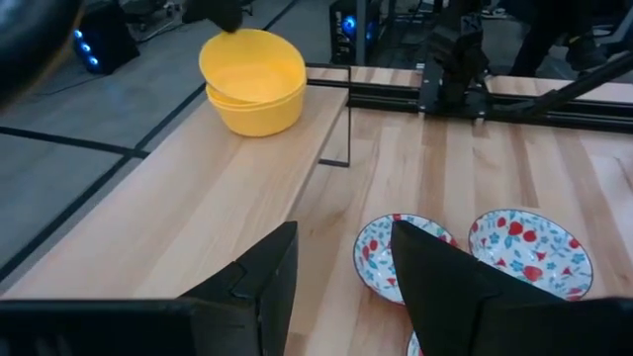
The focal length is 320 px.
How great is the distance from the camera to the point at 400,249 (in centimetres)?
9.8

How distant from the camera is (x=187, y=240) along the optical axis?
281 mm

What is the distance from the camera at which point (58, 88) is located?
2806 millimetres

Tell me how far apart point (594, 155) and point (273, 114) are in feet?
1.751

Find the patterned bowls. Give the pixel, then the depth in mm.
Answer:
(379, 251), 404 mm

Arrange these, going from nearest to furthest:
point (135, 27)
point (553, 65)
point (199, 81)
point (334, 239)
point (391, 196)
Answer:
point (334, 239) < point (391, 196) < point (553, 65) < point (199, 81) < point (135, 27)

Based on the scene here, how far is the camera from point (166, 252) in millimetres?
273

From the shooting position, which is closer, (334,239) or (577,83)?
(334,239)

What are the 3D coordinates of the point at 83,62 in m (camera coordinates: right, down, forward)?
(-2.155, -1.086, 2.904)

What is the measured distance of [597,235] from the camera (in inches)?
16.34

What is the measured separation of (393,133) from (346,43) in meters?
2.088

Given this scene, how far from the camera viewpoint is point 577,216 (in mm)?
441

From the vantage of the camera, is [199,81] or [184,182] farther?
[199,81]

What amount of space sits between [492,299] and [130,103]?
9.719 ft

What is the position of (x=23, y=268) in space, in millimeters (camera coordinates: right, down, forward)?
(-1370, 405, 1470)

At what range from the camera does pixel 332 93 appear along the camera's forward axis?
44.8 centimetres

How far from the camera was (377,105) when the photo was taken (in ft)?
2.199

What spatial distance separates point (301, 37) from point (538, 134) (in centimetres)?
303.1
